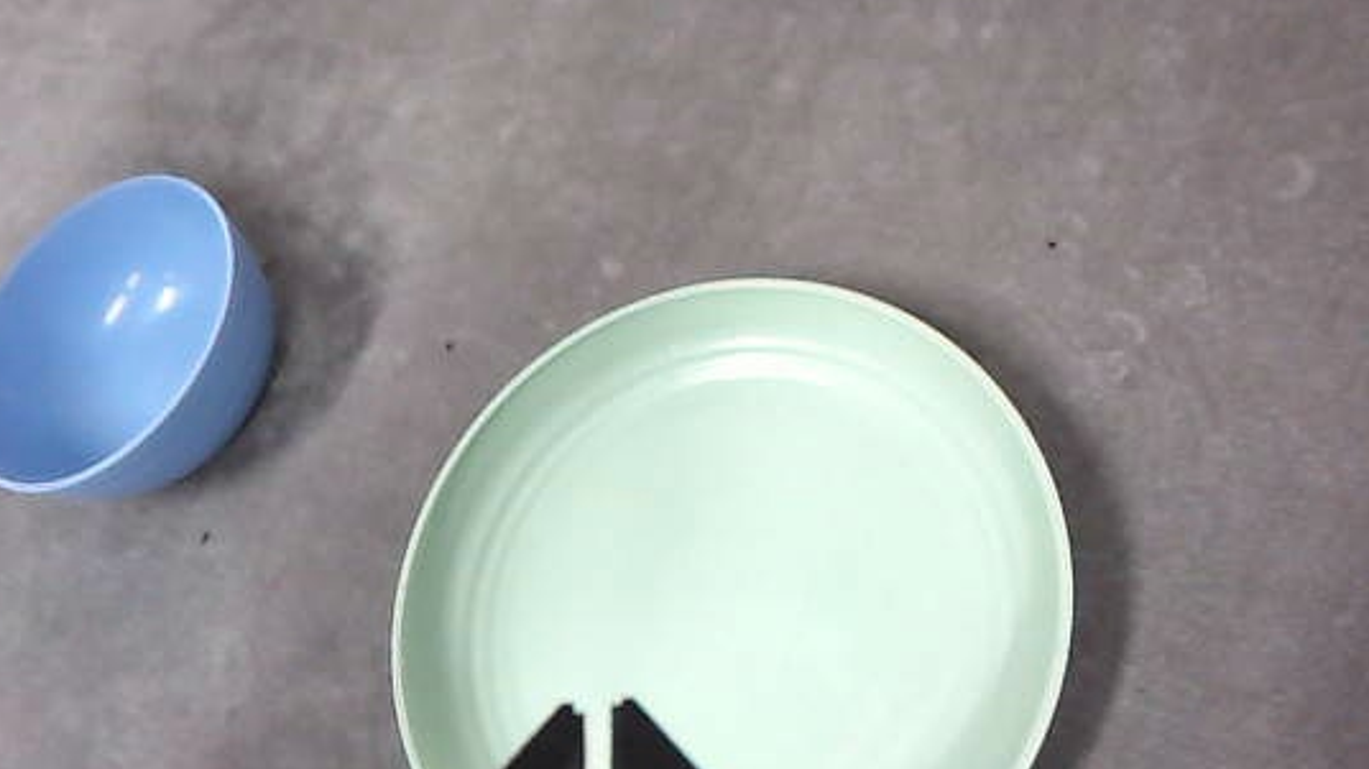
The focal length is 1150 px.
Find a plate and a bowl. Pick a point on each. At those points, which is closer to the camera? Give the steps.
Plate: pixel (739, 596), depth ≈ 34.2 cm
Bowl: pixel (116, 338), depth ≈ 49.5 cm
Comparison: 34.2 < 49.5
Answer: plate
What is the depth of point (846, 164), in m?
0.391
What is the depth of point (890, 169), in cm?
38.3
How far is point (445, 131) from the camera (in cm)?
47.9
